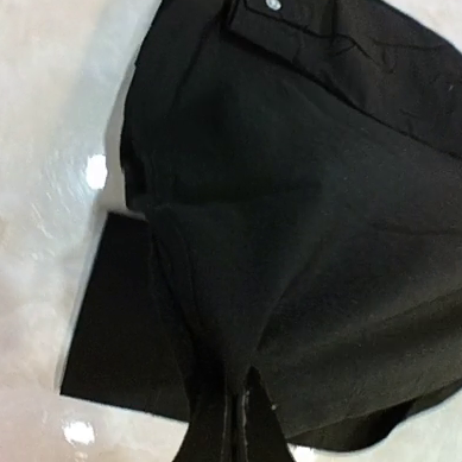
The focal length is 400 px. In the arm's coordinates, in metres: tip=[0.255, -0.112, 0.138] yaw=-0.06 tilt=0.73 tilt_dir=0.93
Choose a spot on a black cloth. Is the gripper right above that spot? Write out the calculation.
Black cloth: at (366, 223)
Where the gripper would land: (126, 303)
Offset right in the picture ≈ 0.154 m
Offset up in the picture ≈ 0.046 m
Picture right, in the arm's axes = (cos(yaw), sin(yaw)) = (cos(-0.06), sin(-0.06)) = (0.998, -0.060)
Picture up, in the arm's axes = (-sin(yaw), cos(yaw)) = (0.060, 0.998)
Move = offset right * picture right + offset up * picture up = 0.154 * (0.998, -0.060) + 0.046 * (0.060, 0.998) = (0.156, 0.037) m
Goal = tip + move = (0.255, -0.112) + (0.156, 0.037) = (0.411, -0.075) m
Distance to move = sqrt(0.156^2 + 0.037^2) = 0.160 m
Lined up (within 0.02 m)? 0.160 >= 0.02, so no
